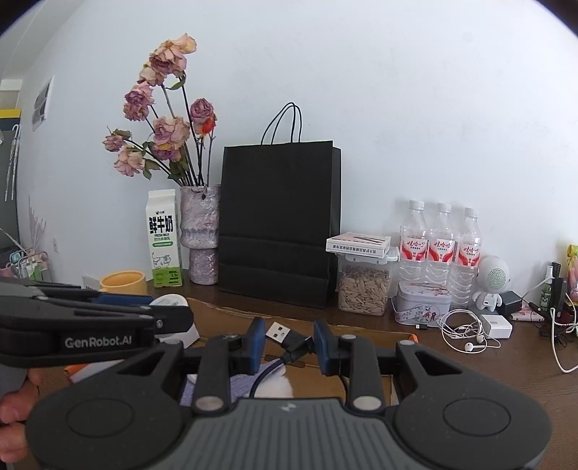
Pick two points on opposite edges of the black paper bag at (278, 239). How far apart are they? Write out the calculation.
Actual span ≈ 32.4 cm
Edges: (277, 300), (282, 144)
Apparent span = √((282 − 277)² + (300 − 144)²) = 156 px
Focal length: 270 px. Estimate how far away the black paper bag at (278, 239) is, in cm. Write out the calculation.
Distance = focal length × actual span / apparent span = 270 × 32.4 / 156 = 56.1 cm
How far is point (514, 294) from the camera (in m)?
0.466
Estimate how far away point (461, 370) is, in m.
0.064
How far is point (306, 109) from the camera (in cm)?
56.0
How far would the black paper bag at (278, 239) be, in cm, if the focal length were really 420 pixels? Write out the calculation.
Distance = focal length × actual span / apparent span = 420 × 32.4 / 156 = 87.2 cm
